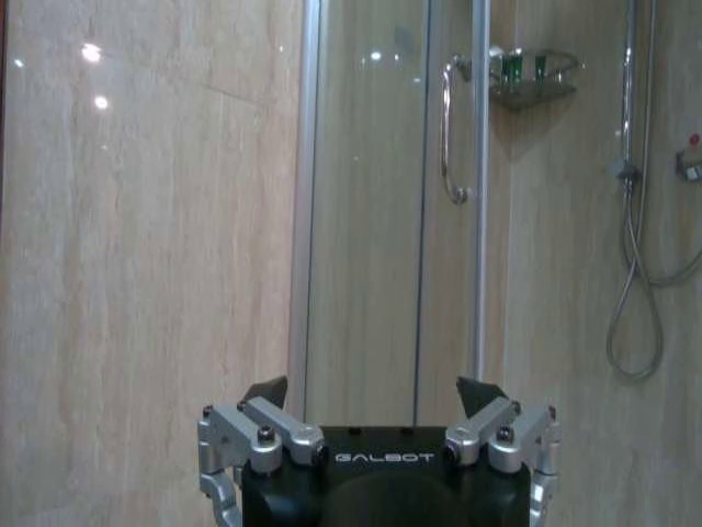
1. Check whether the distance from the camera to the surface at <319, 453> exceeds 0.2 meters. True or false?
false
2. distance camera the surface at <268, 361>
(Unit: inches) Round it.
31 inches
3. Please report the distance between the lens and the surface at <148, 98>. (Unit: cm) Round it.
66 centimeters
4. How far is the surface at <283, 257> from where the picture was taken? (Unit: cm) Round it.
81 centimeters
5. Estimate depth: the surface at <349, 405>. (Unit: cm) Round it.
67 centimeters
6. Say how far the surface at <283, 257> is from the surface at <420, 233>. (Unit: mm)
386 millimeters
